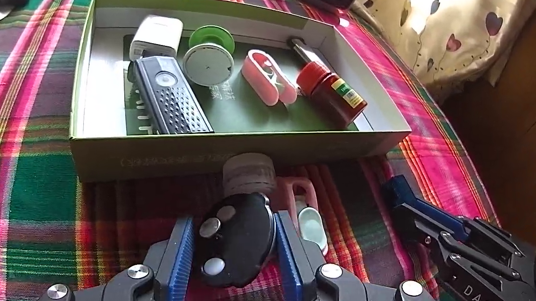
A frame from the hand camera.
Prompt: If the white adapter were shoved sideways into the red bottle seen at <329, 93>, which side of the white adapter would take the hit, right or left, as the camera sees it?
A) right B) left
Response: A) right

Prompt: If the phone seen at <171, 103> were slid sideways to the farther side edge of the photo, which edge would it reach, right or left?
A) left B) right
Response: B) right

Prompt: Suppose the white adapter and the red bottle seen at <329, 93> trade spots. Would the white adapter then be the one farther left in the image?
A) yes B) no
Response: B) no

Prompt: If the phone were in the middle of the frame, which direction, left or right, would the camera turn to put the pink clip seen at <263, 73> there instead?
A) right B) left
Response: A) right

